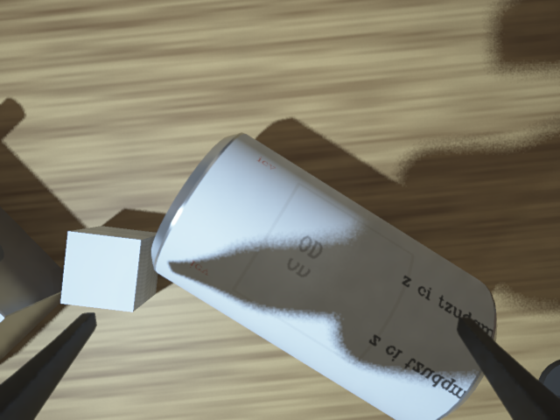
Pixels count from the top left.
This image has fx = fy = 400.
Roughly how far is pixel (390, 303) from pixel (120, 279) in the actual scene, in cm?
About 11cm
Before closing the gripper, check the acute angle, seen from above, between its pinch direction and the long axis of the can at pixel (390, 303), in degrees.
About 31°
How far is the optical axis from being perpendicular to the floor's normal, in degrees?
About 88°
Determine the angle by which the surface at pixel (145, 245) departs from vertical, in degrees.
About 0°
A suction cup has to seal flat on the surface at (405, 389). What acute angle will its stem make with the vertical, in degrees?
About 27°
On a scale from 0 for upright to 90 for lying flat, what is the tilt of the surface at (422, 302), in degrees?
About 66°
